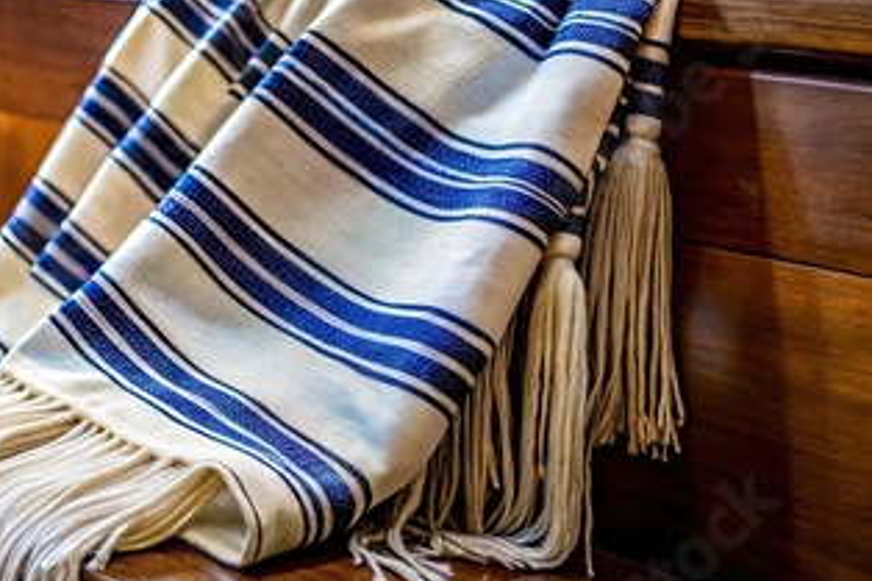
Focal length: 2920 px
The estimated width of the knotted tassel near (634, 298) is 0.05 meters.
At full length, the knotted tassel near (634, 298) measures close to 0.22 meters.
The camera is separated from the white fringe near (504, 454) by 1.91 meters.
